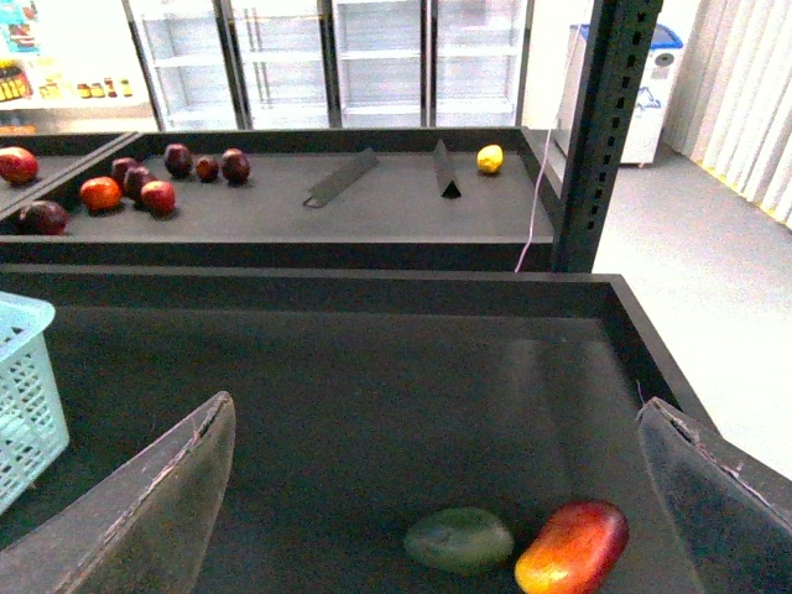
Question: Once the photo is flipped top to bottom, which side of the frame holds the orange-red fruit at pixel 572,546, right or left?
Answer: right

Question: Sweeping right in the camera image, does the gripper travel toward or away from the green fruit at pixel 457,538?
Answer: toward

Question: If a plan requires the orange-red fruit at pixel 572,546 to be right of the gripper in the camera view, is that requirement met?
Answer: yes

